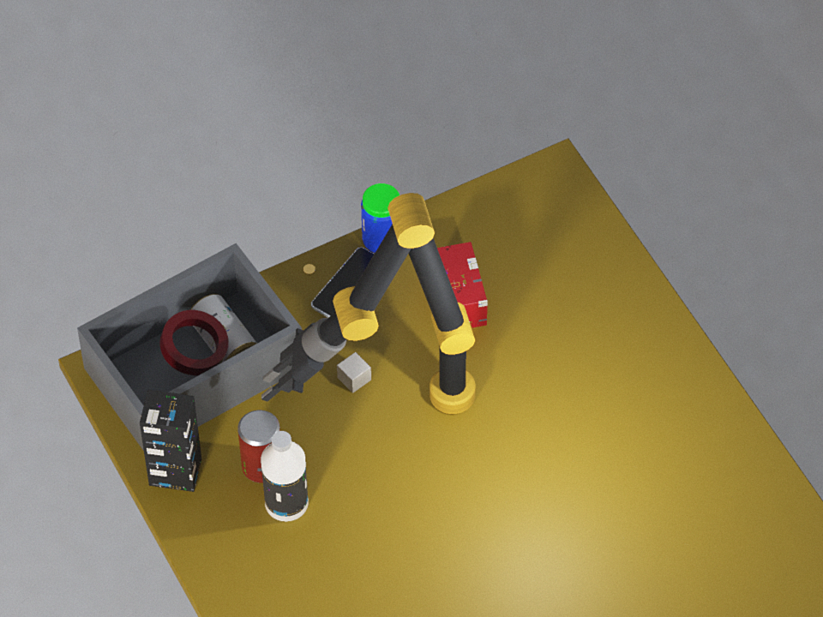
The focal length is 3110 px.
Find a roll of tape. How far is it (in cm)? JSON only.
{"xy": [202, 323], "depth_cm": 503.5}
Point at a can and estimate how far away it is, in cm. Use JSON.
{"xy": [255, 440], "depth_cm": 487.2}
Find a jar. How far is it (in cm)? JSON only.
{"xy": [376, 213], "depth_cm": 512.4}
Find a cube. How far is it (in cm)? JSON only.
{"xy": [353, 372], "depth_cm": 504.1}
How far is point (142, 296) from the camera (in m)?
5.029
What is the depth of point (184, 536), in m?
4.917
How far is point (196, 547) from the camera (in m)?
4.906
